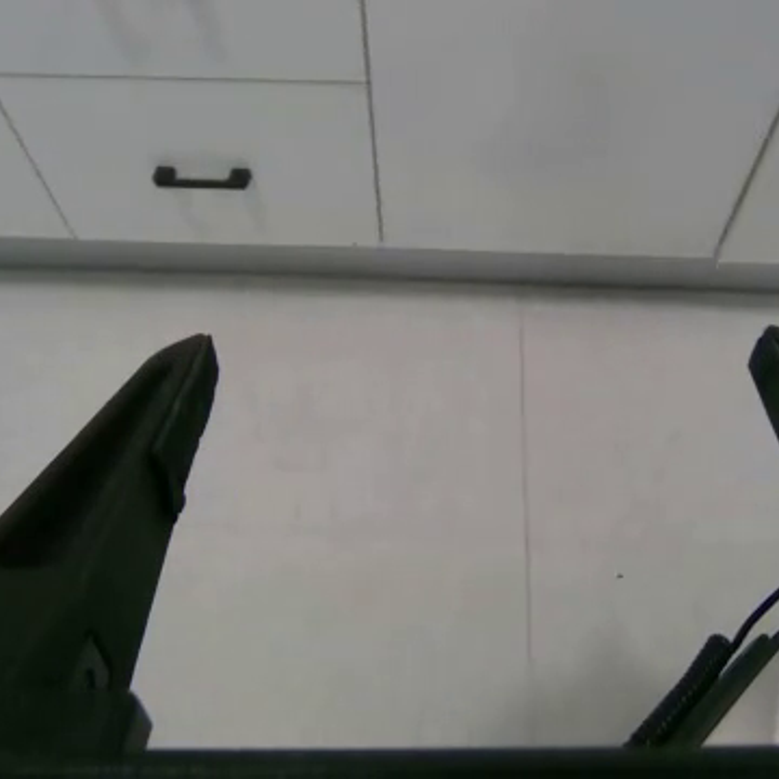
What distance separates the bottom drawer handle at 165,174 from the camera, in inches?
I'd estimate 27.5 in.
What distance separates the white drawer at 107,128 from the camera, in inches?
I'd estimate 26.4 in.
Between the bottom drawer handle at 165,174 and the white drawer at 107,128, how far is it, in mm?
The distance is about 64 mm.
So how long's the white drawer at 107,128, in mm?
around 338 mm
